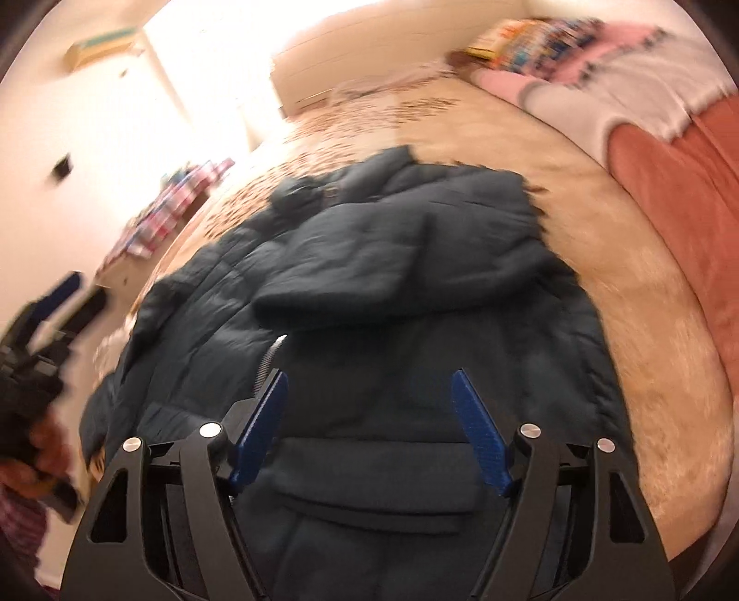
- Looking from the camera, how much further away is the point at x=144, y=340 than the point at x=318, y=501?
- Roughly 0.164 metres.
- Find the depth of the point at x=299, y=396.
- Roughly 0.204 metres.
- What's the depth of the point at x=317, y=377 in this frame?
- Roughly 0.207 metres.
- Relative to the camera, is the point at x=561, y=137 nearer than the point at x=320, y=304? (yes/no)
- No.
- How much distance separates the camera from the point at x=509, y=84?
- Roughly 0.519 metres.
